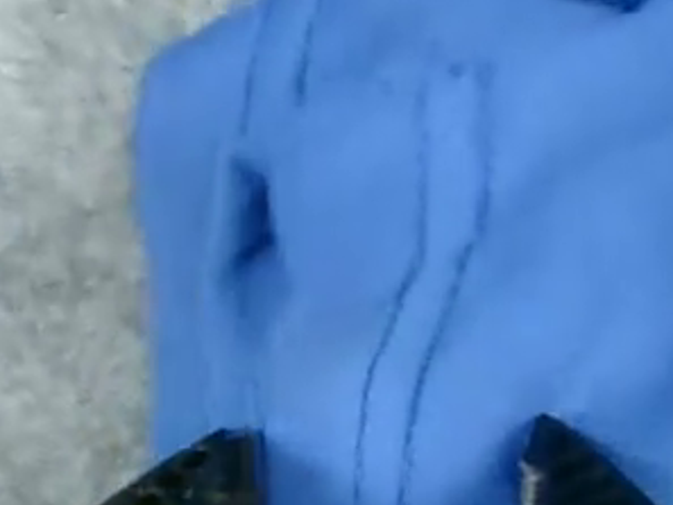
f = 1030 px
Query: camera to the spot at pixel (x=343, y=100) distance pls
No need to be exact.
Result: around 0.11 m
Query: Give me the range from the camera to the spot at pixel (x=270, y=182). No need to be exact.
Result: around 0.11 m
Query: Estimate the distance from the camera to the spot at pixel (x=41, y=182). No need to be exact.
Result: around 0.11 m
